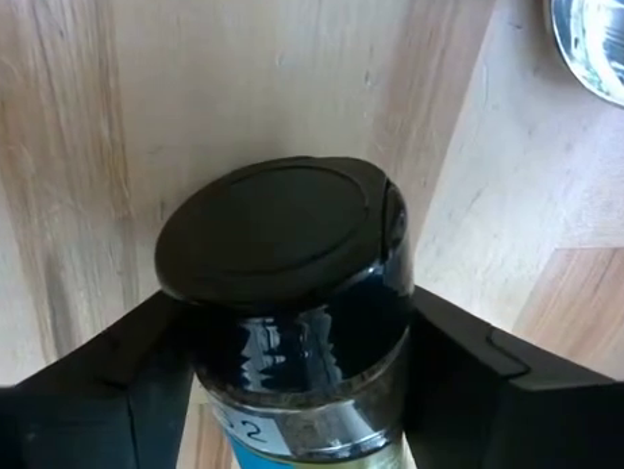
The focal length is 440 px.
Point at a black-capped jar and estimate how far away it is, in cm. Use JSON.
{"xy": [287, 326], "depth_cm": 6.4}
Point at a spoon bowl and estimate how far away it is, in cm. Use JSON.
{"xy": [620, 43], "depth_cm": 8.7}
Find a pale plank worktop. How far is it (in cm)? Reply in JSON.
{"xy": [24, 160], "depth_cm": 9.1}
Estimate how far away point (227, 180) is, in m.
0.091
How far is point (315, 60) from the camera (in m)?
0.089
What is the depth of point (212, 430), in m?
0.147
